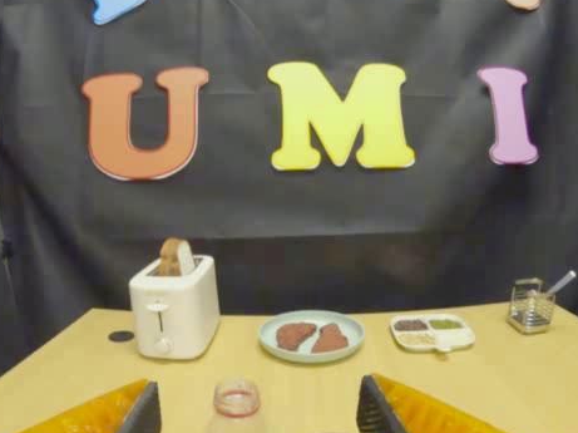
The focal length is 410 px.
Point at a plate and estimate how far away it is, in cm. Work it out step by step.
Pixel: (314, 316)
Opposite edges: (258, 336), (362, 336)
Size in the image = 362 - 258 = 104 px
Actual size ≈ 19.4 cm
Depth = focal length × actual size / size in the image = 410 × 19.4 / 104 = 76.5 cm
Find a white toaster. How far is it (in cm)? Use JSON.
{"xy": [174, 300], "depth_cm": 65.6}
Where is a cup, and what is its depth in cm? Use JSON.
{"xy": [530, 310], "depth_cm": 69.7}
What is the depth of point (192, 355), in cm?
67.3
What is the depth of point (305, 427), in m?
0.465
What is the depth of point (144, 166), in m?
0.938
